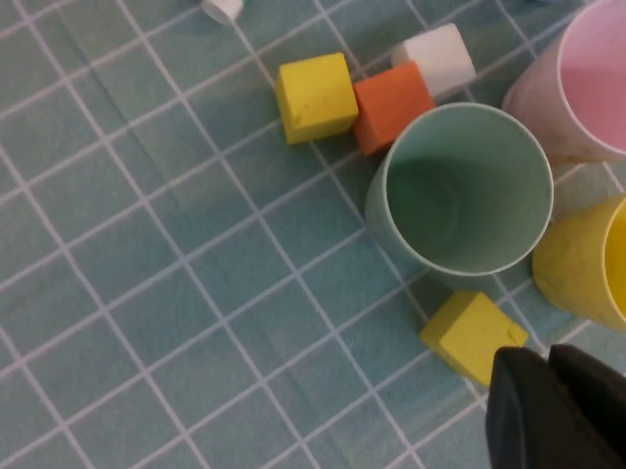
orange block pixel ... column 393, row 93
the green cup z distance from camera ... 33.2 centimeters
